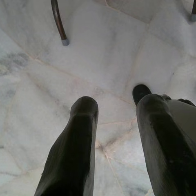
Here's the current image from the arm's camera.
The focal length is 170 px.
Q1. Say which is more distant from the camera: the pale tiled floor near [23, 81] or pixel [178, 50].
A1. The pale tiled floor near [23, 81], I'd say.

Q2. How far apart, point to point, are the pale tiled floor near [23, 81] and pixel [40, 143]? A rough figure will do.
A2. Somewhere around 24cm.

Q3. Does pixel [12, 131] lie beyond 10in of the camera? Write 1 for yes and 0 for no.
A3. 1

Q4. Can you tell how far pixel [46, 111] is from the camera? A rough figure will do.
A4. Roughly 63cm.

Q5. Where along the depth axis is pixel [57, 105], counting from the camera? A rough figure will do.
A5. 62cm from the camera.

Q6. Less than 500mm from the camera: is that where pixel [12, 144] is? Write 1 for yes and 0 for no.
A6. 0

